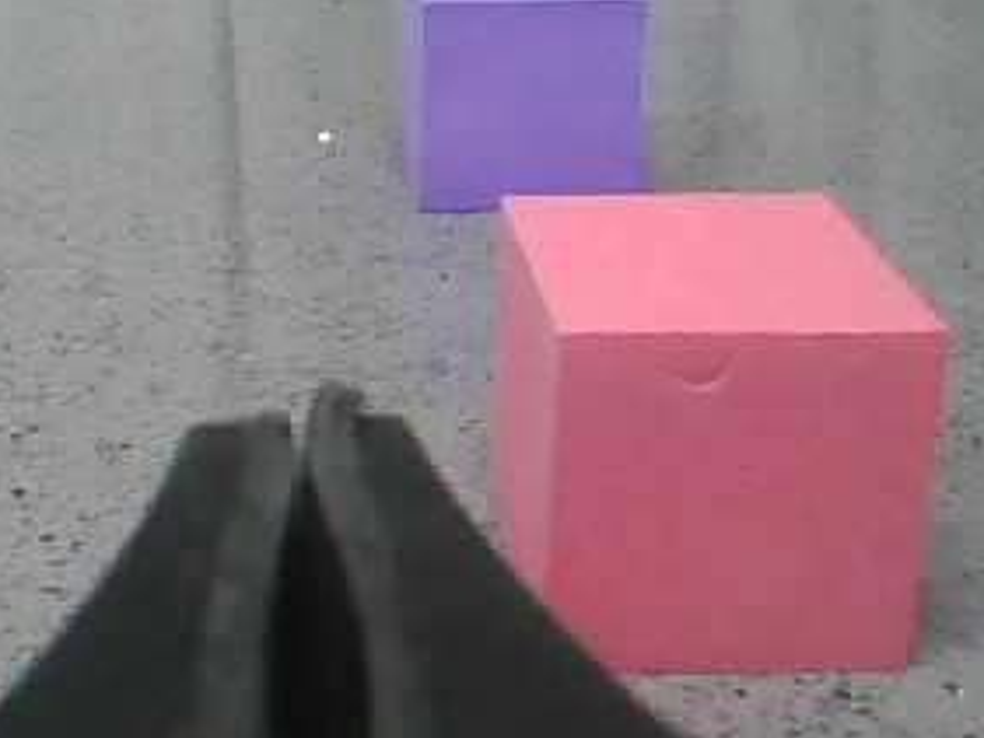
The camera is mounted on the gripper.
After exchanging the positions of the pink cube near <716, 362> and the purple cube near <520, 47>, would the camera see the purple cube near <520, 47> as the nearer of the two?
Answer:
yes
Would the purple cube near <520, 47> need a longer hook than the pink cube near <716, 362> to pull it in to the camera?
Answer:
yes
